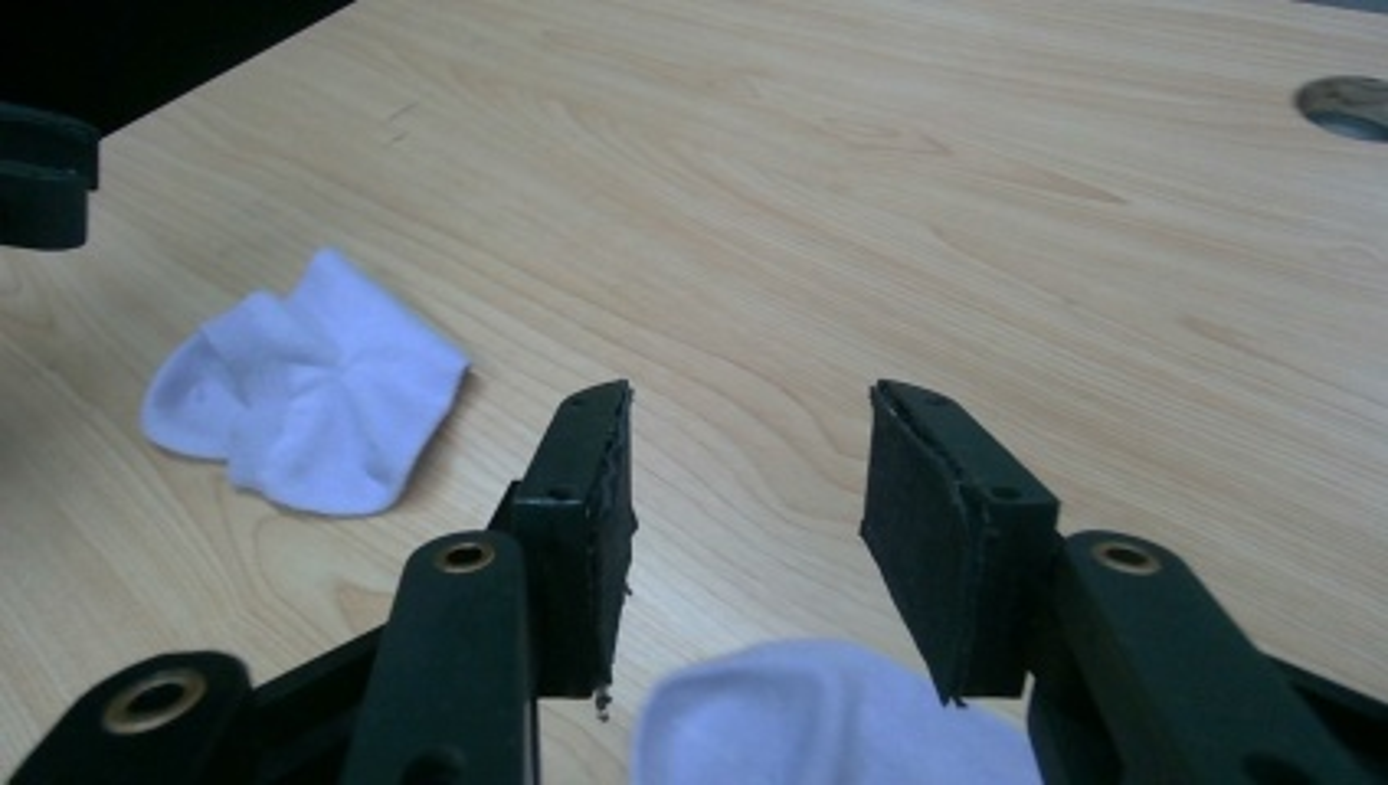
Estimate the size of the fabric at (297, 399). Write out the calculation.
Real size ≈ 8.5 cm
Edge pixels: (247, 488), (367, 278)
Apparent size = √((367 − 247)² + (488 − 278)²) = 242 px
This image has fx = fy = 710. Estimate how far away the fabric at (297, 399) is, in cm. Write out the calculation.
Depth = focal length × real size ÷ apparent size = 710 × 8.5 ÷ 242 = 24.9 cm
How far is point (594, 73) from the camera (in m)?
0.379
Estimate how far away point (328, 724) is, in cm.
6.2
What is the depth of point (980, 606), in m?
0.073
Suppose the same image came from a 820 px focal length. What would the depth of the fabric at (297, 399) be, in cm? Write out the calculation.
Depth = focal length × real size ÷ apparent size = 820 × 8.5 ÷ 242 = 28.8 cm
